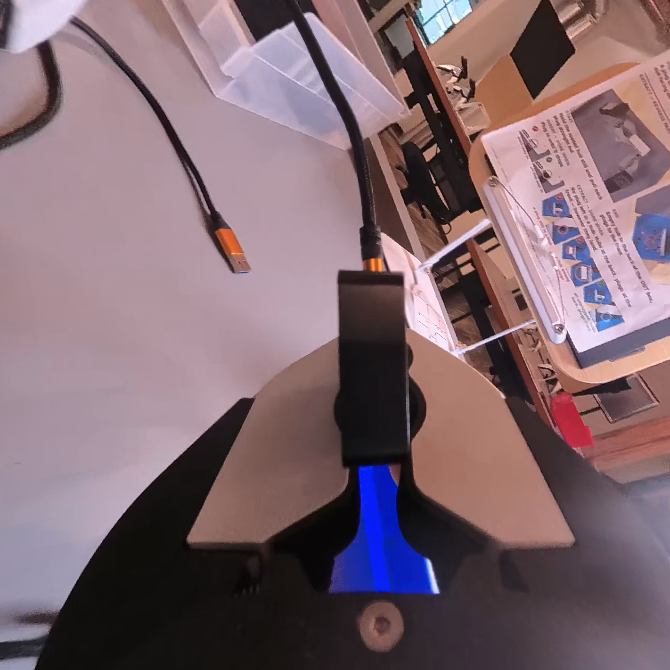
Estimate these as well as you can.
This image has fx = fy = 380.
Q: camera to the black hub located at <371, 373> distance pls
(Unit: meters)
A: The black hub located at <371, 373> sits about 0.070 m away.
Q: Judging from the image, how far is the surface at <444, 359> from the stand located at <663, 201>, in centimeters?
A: Approximately 47.5 cm.
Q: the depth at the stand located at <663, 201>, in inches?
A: I'd estimate 15.6 in.
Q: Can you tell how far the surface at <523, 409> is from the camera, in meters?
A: Roughly 0.086 m from the viewpoint.
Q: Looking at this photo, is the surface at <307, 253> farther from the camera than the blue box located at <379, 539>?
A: yes
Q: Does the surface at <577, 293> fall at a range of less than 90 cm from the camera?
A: yes
